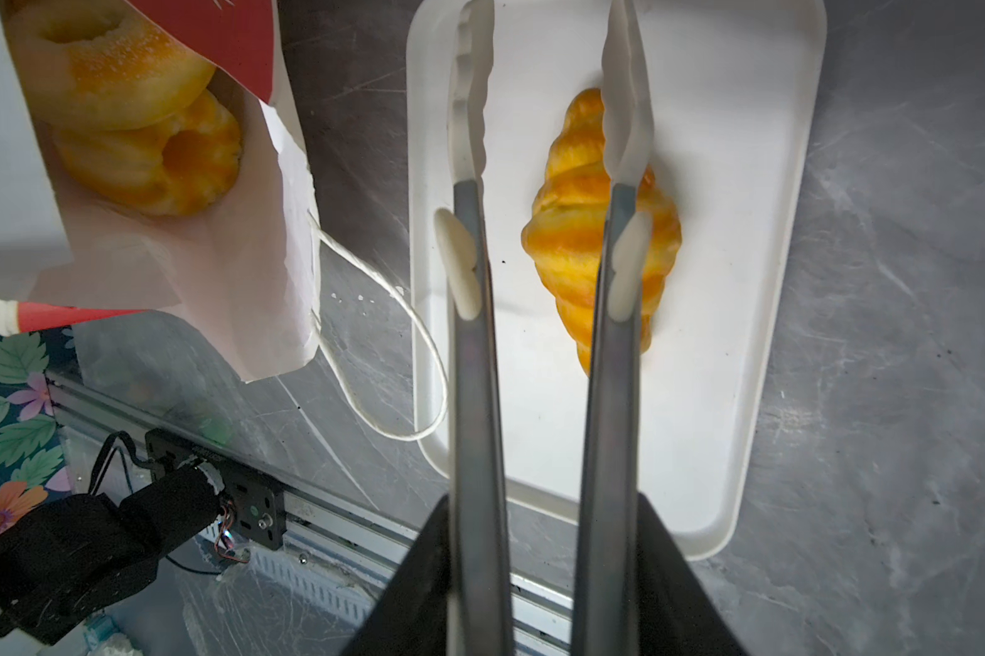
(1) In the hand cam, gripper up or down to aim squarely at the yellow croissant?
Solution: Up.
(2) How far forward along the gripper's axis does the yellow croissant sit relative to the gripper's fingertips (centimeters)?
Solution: 12.8 cm.
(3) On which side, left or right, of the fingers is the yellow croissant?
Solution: Right.
